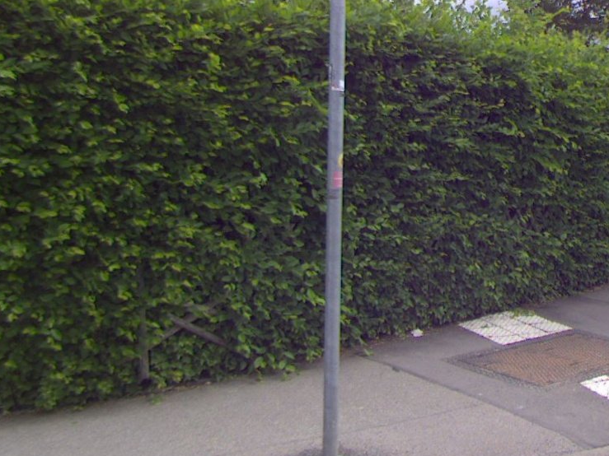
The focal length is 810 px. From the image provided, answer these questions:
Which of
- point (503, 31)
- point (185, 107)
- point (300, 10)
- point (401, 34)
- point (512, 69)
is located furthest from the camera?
point (503, 31)

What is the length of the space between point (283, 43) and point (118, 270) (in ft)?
6.02

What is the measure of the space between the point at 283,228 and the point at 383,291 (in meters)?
1.13

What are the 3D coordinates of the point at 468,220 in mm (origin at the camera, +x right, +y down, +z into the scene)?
(1450, -60, 7117)

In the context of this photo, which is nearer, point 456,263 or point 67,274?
point 67,274

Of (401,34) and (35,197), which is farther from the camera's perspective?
(401,34)

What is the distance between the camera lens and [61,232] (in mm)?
5118

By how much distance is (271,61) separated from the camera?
5.65 metres

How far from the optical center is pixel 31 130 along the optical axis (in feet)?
16.6

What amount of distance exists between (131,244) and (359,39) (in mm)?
2209

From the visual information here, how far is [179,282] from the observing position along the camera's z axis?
17.3 feet

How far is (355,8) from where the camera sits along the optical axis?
19.4ft

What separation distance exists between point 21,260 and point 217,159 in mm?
1287

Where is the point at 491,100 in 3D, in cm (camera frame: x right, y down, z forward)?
(168, -110, 713)

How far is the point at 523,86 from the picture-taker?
7241mm

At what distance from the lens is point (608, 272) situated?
30.4ft

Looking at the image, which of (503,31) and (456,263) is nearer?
(456,263)

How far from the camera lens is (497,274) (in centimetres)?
746

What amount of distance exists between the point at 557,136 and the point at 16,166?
486 centimetres

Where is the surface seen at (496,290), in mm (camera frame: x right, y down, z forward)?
(1793, 575, 7514)

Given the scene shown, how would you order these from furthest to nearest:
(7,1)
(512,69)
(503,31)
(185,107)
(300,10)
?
(503,31), (512,69), (300,10), (185,107), (7,1)

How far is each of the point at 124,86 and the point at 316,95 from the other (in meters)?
1.34

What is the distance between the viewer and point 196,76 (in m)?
5.43
